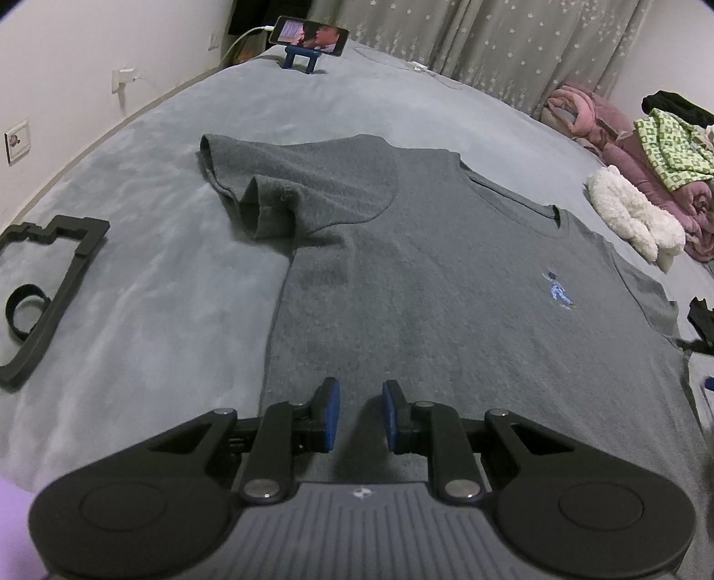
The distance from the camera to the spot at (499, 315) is 0.231 m.
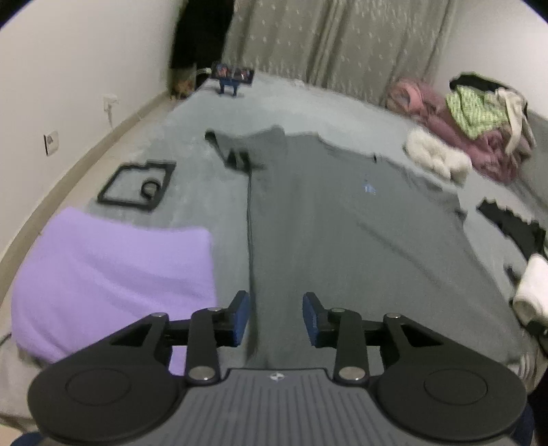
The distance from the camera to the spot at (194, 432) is 0.036 m.
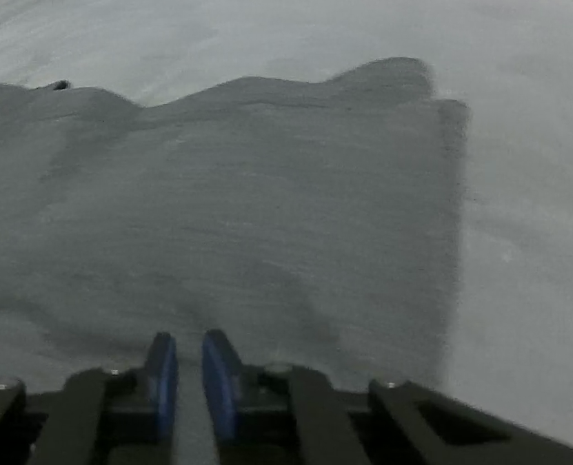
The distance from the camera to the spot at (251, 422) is 0.092 m.
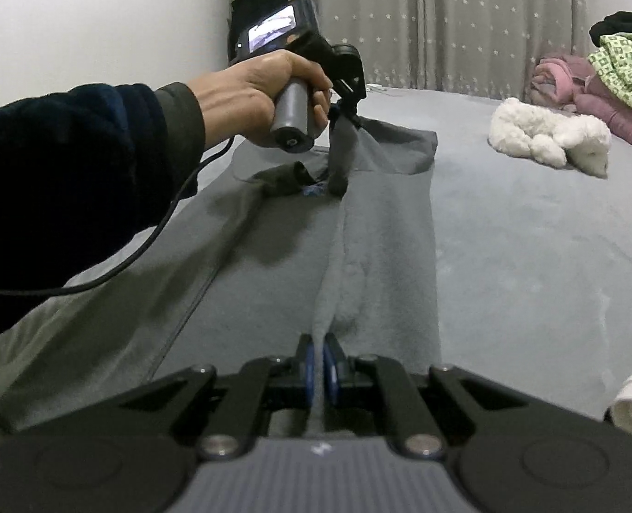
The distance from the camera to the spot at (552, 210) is 0.380 m.
